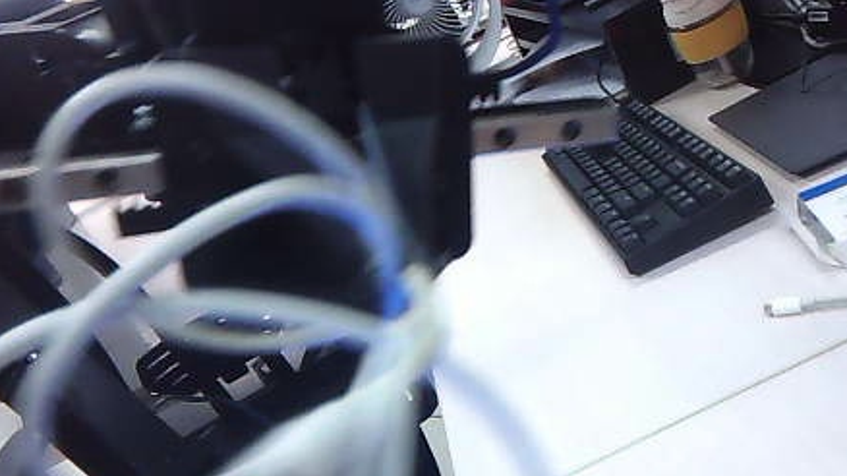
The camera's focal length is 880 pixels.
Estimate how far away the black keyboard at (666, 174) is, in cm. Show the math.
Physical size ≈ 13.2 cm
Endpoints: (595, 220), (712, 145)
Size in the image = √((712 − 595)² + (220 − 145)²) = 139 px
Distance from the camera = focal length × physical size / size in the image = 880 × 13.2 / 139 = 83.6 cm
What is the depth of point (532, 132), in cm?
22.4
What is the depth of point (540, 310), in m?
0.800
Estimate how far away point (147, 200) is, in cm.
21.1
